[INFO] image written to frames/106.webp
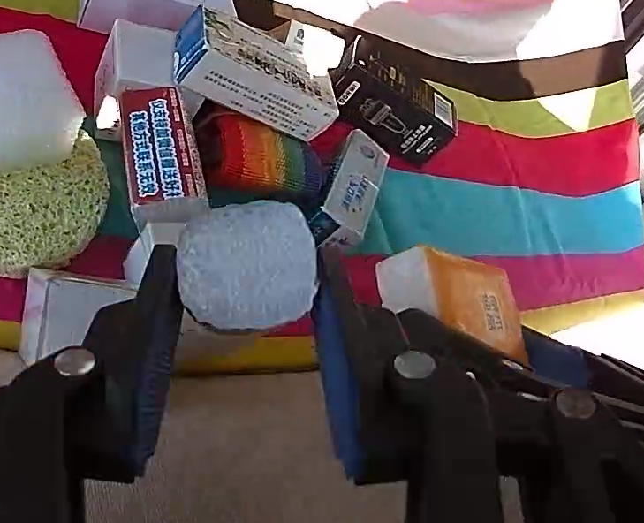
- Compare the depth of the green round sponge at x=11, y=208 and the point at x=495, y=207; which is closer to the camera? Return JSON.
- {"value": "green round sponge at x=11, y=208"}
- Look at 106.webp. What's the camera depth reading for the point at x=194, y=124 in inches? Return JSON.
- {"value_in": 8.9}
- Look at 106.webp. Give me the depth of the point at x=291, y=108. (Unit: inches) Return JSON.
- {"value_in": 8.9}
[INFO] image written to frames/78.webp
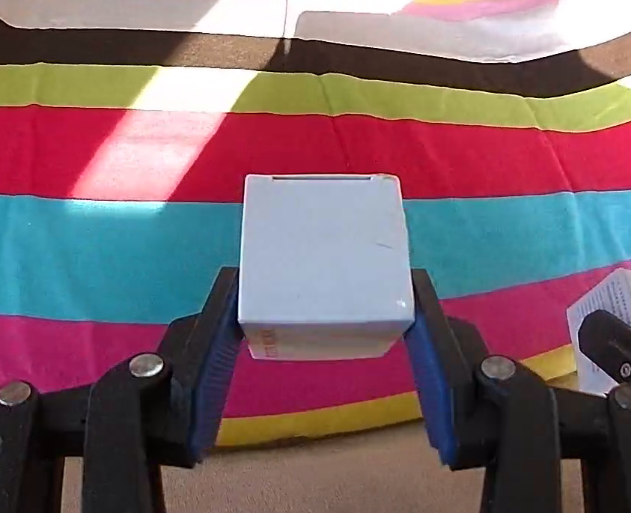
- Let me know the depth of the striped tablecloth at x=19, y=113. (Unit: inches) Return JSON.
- {"value_in": 8.4}
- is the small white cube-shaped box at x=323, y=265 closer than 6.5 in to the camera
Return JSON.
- {"value": true}
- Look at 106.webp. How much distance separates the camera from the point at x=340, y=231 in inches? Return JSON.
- {"value_in": 9.4}
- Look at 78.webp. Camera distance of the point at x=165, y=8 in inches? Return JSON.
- {"value_in": 11.8}
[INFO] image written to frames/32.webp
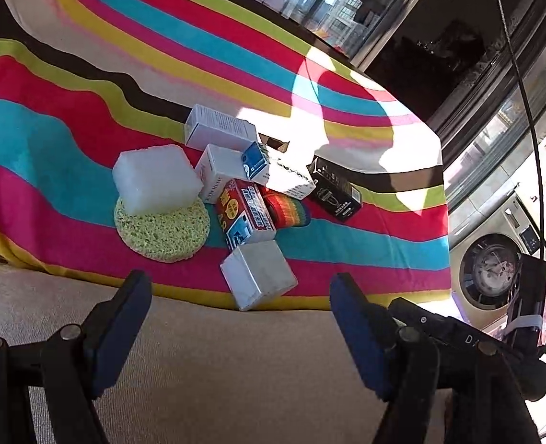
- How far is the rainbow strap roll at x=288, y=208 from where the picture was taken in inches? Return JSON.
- {"value_in": 11.0}
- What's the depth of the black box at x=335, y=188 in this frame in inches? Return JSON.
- {"value_in": 14.2}
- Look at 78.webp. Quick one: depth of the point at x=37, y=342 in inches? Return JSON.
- {"value_in": 6.4}
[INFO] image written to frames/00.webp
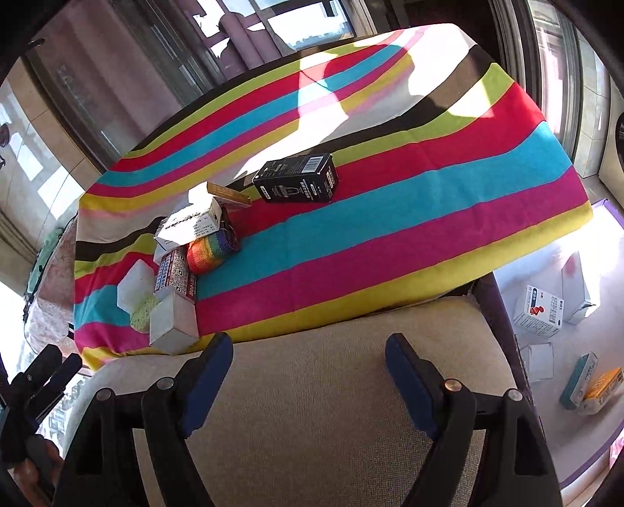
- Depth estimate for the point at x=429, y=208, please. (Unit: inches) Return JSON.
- {"value_in": 7.3}
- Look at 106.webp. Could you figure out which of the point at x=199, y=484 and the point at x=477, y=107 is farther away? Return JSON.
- {"value": "point at x=477, y=107"}
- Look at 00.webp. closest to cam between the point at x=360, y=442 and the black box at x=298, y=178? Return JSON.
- {"value": "point at x=360, y=442"}
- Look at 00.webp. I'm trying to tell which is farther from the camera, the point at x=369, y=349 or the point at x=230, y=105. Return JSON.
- {"value": "point at x=230, y=105"}
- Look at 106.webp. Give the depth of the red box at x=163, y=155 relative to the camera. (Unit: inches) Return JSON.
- {"value_in": 7.4}
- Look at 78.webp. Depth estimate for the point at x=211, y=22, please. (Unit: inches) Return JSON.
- {"value_in": 11.9}
